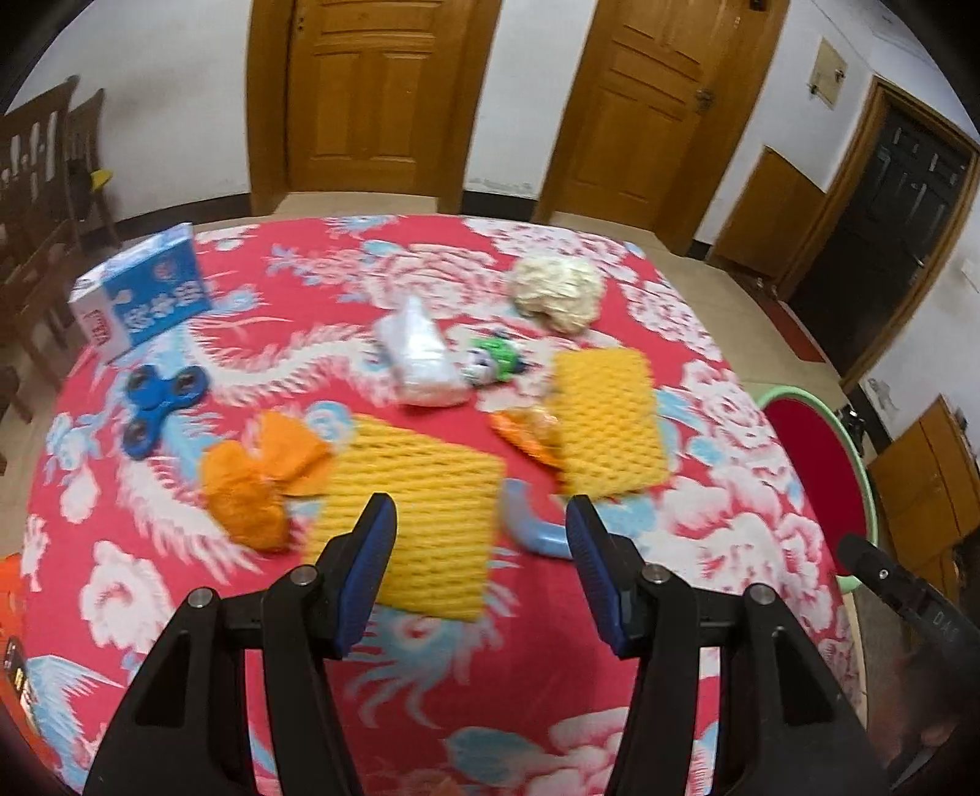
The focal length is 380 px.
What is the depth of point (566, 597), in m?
0.153
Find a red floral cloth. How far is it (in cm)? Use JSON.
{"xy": [515, 700], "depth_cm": 12.1}
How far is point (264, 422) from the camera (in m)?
0.162
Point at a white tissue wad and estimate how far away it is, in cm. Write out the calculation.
Pixel: (427, 374)
Edges: (394, 370), (446, 343)
Span in the image = √((446 - 394)² + (370 - 343)²) = 59 px
Physical span ≈ 3.1 cm
Depth = focal length × physical span / span in the image = 380 × 3.1 / 59 = 20.0 cm
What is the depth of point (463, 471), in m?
0.168
